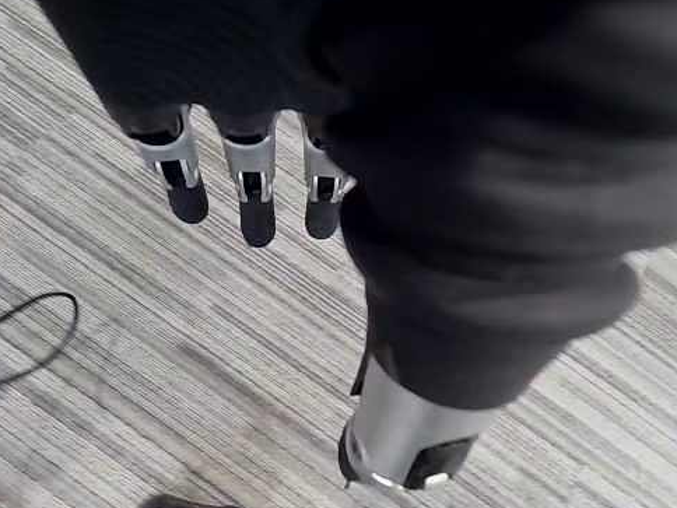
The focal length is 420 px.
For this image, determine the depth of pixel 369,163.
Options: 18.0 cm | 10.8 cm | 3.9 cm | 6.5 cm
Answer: 6.5 cm
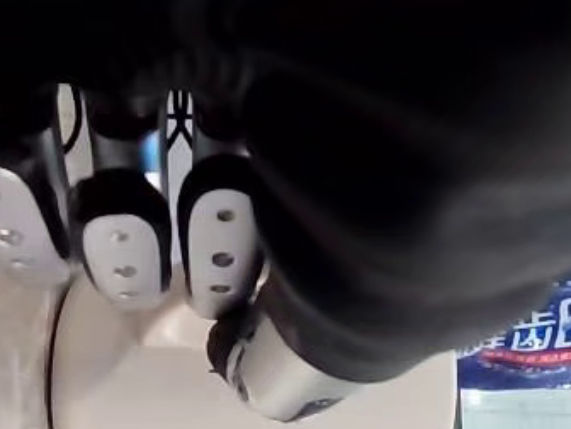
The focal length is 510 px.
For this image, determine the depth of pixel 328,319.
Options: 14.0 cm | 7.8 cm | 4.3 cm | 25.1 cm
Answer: 7.8 cm
